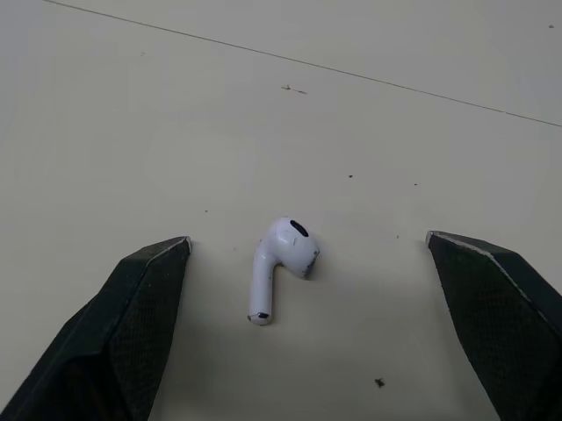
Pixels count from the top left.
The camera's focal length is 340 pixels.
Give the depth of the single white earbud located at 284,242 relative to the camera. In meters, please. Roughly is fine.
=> 0.10
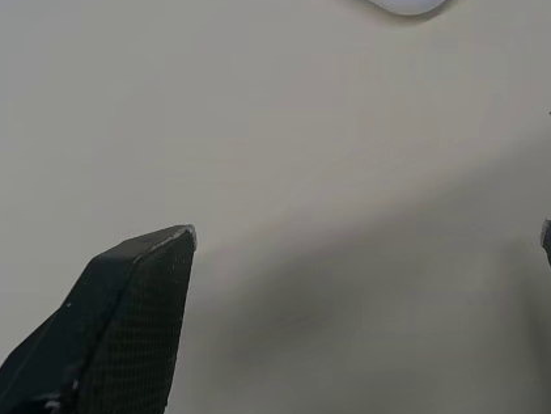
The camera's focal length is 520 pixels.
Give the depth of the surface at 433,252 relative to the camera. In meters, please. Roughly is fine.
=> 0.11
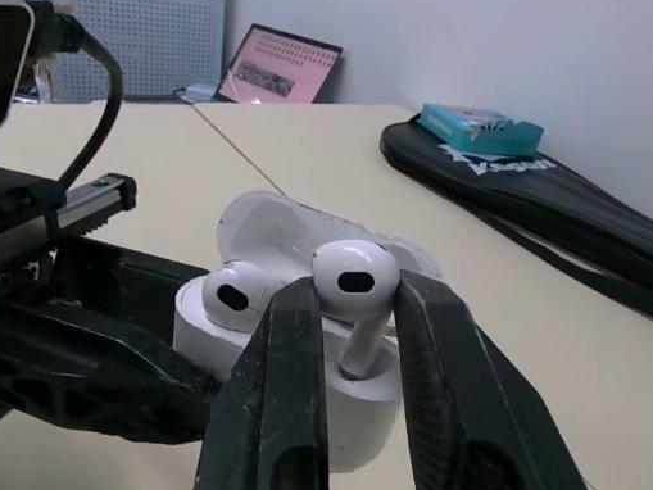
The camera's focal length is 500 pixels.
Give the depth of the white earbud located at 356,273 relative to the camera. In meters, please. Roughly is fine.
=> 0.09
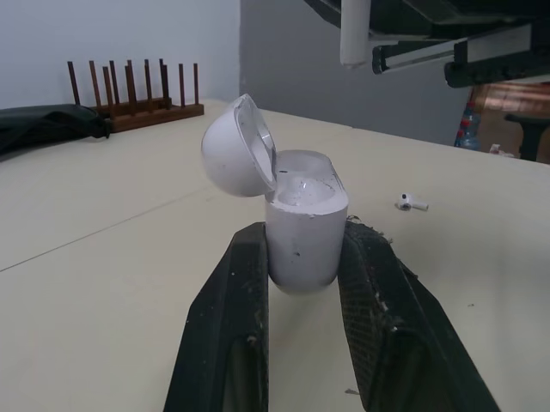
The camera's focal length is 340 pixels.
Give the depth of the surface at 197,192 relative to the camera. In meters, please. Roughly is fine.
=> 0.35
